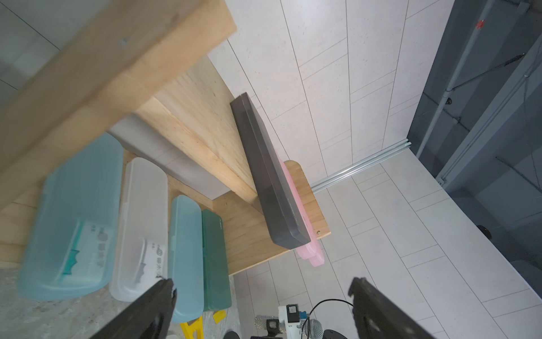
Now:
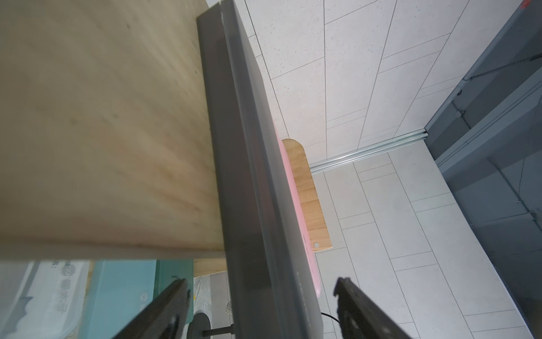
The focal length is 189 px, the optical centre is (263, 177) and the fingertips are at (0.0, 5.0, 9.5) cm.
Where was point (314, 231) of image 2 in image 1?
[315, 222]
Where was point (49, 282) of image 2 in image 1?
[152, 258]
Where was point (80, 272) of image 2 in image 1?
[164, 254]
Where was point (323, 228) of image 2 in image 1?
[322, 219]
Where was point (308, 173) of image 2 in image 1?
[306, 183]
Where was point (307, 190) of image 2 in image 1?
[307, 194]
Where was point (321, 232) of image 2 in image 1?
[320, 222]
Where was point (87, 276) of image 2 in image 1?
[168, 257]
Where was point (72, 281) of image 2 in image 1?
[162, 259]
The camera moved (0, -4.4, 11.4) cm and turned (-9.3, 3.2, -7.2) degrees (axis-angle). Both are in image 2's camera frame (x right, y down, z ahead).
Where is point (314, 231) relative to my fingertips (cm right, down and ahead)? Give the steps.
Match in image 1: (315, 222)
Lens distortion: small
Without the rotation = (315, 222) rotated by (9.3, -3.2, 7.2) degrees = (299, 195)
Shift in y = 195 - 231 = -36 px
Pixels from centre = 195 - 177 = 18 px
Depth = (focal length * move down - pixels from centre * move ahead) / shift = (189 * (-4.4) - 18 * 11.4) / (-36) = (-831.6 - 205.2) / (-36) = -1036.8 / (-36) = 28.8 cm
Right of the camera ≈ 7.7 cm
Down from the camera ≈ 7.6 cm
From the fingertips = (right, down, depth) - fingertips = (7.7, 7.6, 28.8) - (0.0, 5.0, 9.5) = (7.7, 2.6, 19.3) cm
Between the fingers? no
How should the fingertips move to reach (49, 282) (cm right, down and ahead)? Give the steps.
Match in image 1: (152, 258)
Lens distortion: small
Without the rotation = (152, 258) rotated by (9.3, -3.2, 7.2) degrees = (136, 211)
Shift in x = 136 - 49 = 87 px
Pixels from centre = 136 - 263 = -127 px
Depth = (focal length * move right - pixels from centre * move ahead) / shift = (189 * 0 - (-127) * 11.4) / 87 = (0 - (-1447.8)) / 87 = 1447.8 / 87 = 16.6 cm
Right of the camera ≈ -18.9 cm
Down from the camera ≈ 8.6 cm
From the fingertips = (right, down, depth) - fingertips = (-18.9, 8.6, 16.6) - (0.0, 5.0, 9.5) = (-18.9, 3.6, 7.1) cm
Between the fingers? no
